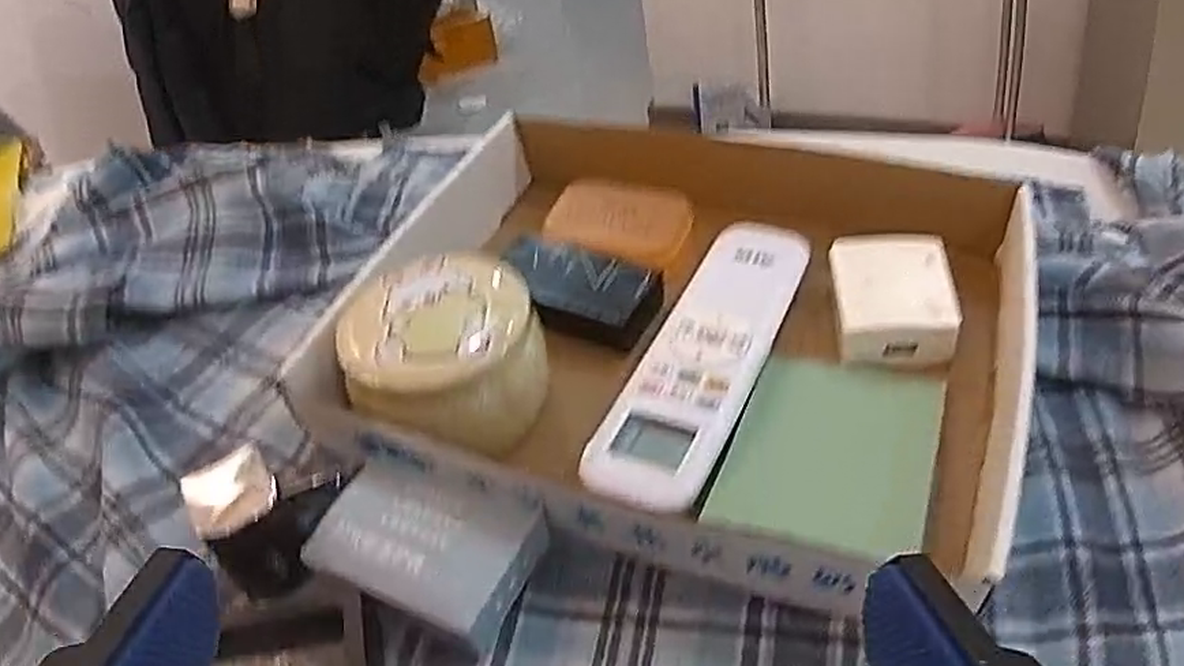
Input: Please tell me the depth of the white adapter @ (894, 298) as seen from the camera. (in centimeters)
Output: The depth is 28.6 centimeters.
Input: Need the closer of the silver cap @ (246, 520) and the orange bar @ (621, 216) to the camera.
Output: That's the silver cap.
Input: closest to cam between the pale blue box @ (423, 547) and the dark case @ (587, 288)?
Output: The closer one is the pale blue box.
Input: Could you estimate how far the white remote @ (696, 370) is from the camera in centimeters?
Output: Around 28.7 centimeters.
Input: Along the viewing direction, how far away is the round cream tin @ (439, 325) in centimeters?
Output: The round cream tin @ (439, 325) sits about 27.8 centimeters away.
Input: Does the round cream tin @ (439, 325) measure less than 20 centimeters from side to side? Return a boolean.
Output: true
